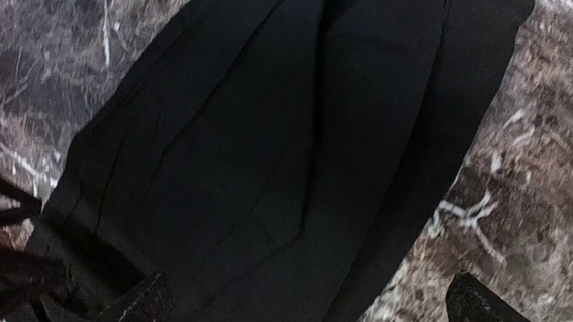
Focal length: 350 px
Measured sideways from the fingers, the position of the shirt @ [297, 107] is 8mm left.
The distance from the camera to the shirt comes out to 239mm.
